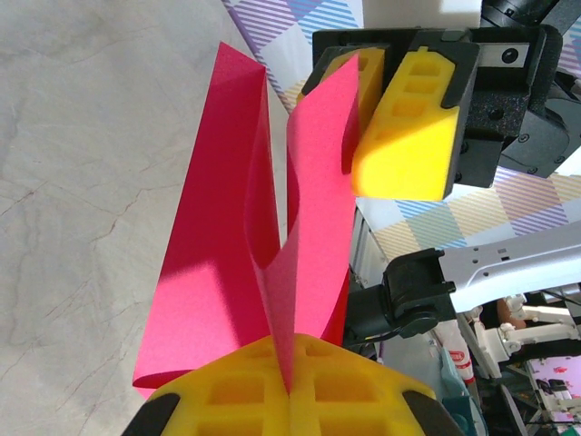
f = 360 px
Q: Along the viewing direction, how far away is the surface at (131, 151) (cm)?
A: 29.4cm.
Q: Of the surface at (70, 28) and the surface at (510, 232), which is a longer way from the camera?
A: The surface at (510, 232).
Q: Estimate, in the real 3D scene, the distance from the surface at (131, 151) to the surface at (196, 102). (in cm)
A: 13.8cm.
